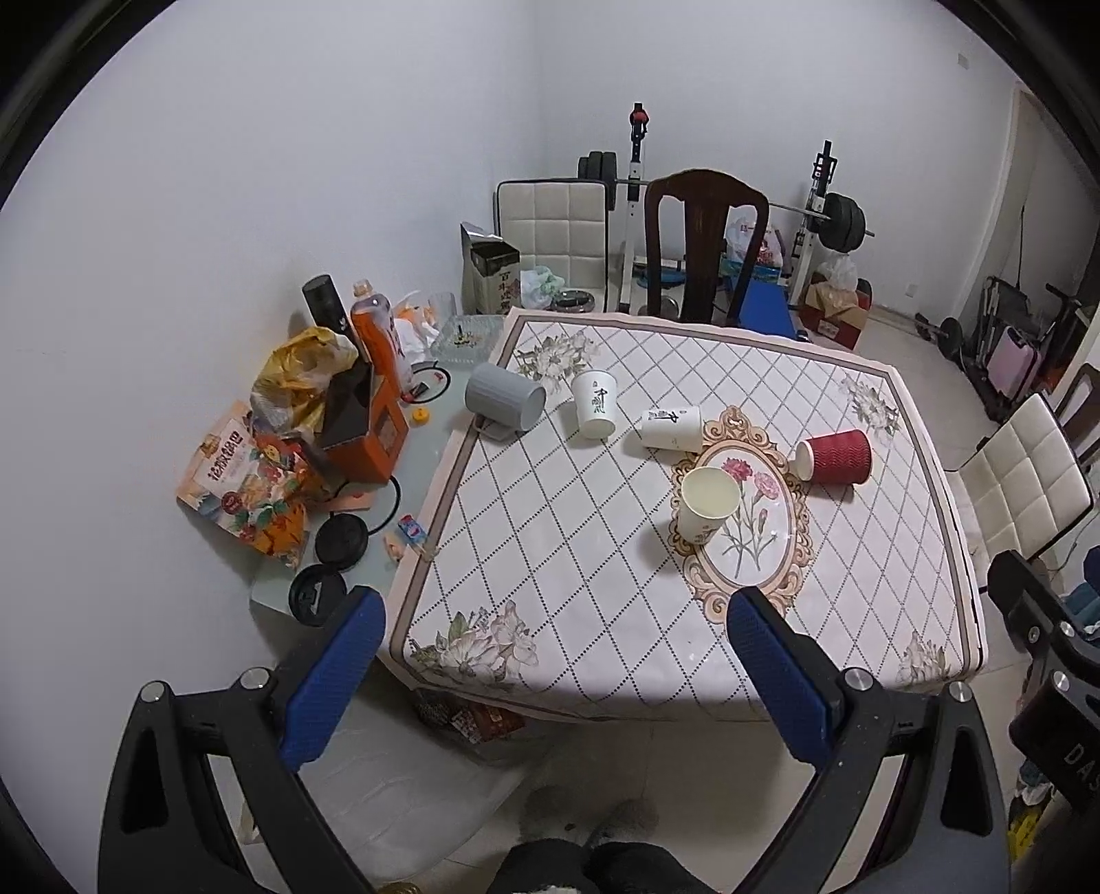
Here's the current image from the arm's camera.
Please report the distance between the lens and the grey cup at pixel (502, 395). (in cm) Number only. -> 61.4
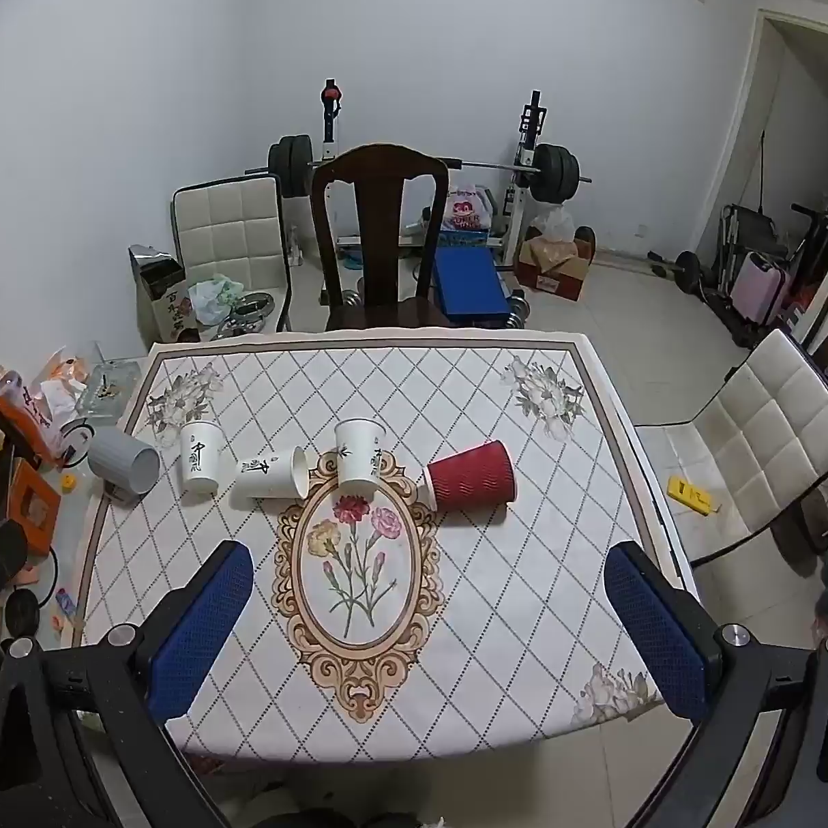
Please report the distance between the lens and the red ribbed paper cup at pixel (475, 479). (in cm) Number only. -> 52.6
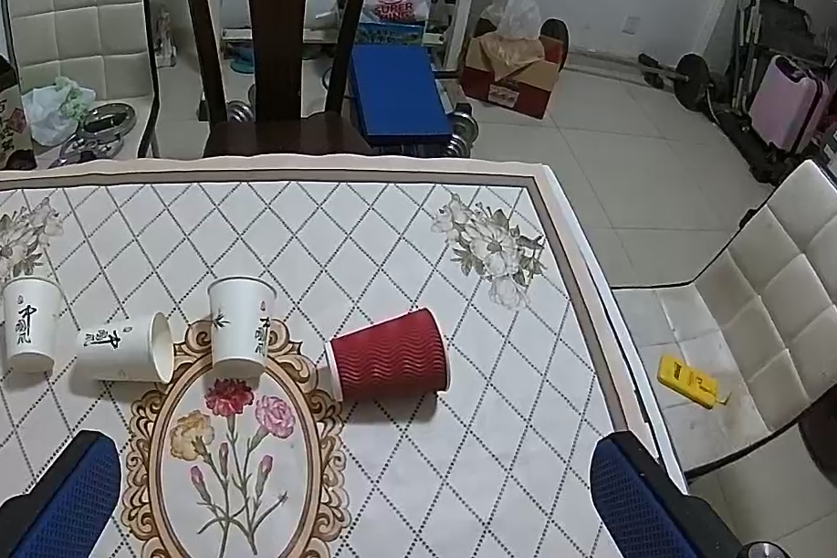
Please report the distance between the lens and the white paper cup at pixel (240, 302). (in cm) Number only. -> 55.7
